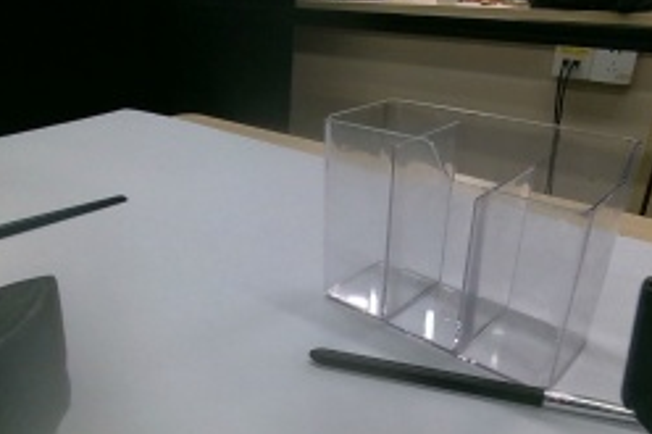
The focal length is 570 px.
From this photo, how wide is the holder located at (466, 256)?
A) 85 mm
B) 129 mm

B

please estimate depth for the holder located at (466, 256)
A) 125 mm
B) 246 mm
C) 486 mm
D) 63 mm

B

